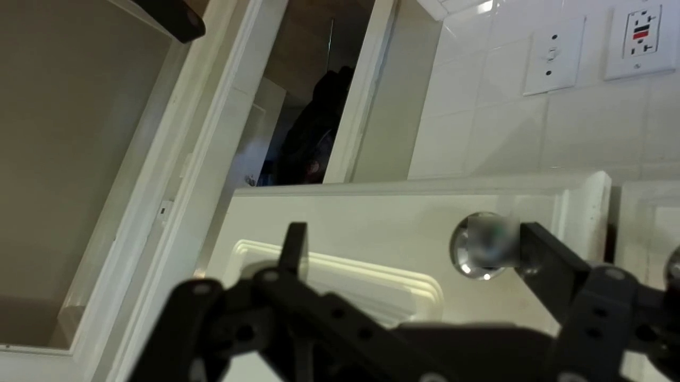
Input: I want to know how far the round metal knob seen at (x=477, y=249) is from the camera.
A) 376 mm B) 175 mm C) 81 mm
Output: B) 175 mm
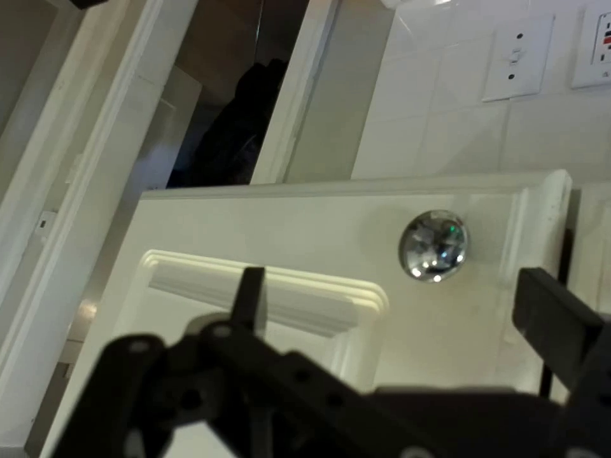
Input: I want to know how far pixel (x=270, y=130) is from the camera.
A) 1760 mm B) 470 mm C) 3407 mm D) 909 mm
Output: D) 909 mm
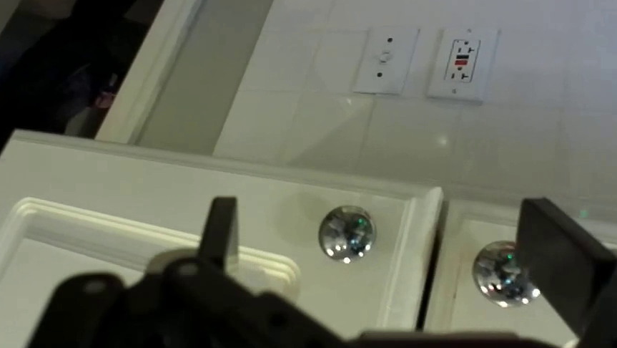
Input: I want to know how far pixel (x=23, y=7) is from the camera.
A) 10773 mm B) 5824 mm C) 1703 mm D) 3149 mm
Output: D) 3149 mm
